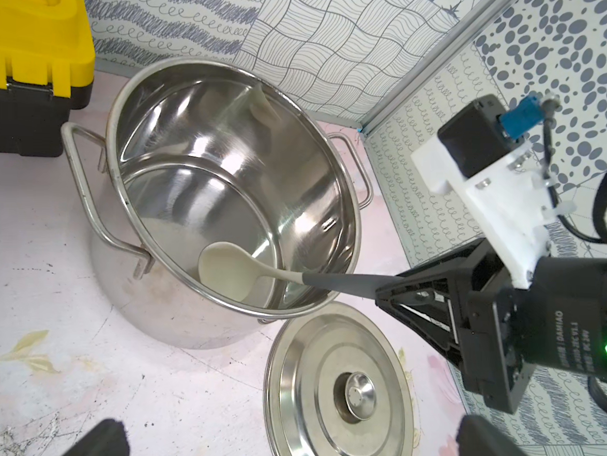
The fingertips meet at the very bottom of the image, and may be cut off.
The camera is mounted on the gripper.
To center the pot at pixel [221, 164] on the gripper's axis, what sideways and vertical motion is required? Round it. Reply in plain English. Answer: The gripper should go 0.10 meters to the left and 0.05 meters down.
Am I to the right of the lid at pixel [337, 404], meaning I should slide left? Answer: no
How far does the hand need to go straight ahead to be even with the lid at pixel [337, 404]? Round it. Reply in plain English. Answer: Estimated 0.26 meters.
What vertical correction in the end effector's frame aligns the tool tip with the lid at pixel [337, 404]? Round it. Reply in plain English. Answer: Go 0.31 meters down.
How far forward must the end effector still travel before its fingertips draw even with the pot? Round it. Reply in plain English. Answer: 0.43 meters ahead.
